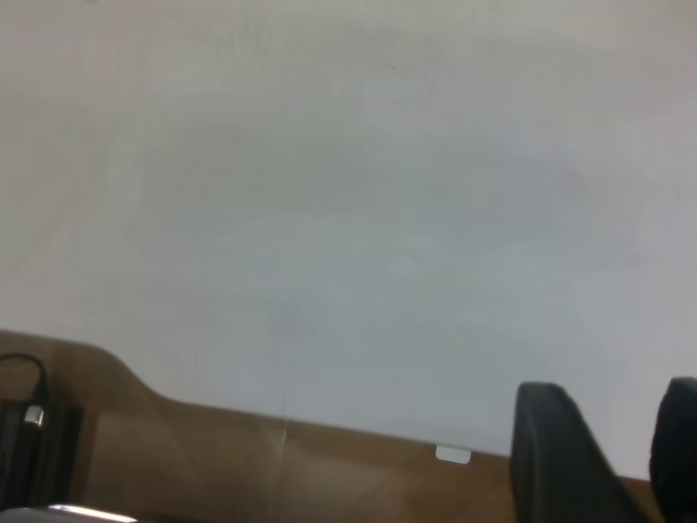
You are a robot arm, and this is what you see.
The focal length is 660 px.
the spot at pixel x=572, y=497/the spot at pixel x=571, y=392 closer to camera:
the spot at pixel x=572, y=497
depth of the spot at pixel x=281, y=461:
385 millimeters
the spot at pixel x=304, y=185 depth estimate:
431 millimeters
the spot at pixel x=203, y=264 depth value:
419 millimeters
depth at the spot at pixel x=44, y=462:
386 millimeters
